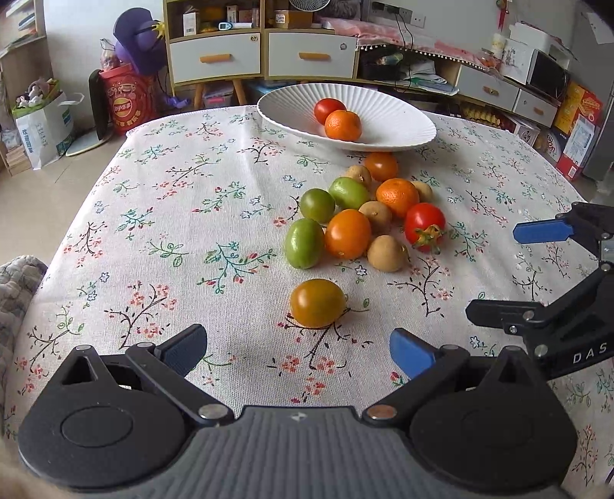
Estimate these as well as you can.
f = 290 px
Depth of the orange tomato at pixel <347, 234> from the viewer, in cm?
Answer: Around 18.0 cm.
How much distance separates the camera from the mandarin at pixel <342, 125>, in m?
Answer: Around 0.260 m.
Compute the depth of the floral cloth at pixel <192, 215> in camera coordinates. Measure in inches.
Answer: Around 8.5 in.
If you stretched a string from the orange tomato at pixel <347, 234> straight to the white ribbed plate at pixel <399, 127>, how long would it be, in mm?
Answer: Around 205 mm.
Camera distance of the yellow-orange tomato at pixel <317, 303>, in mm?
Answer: Around 147 mm.
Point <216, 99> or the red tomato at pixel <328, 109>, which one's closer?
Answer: The red tomato at pixel <328, 109>.
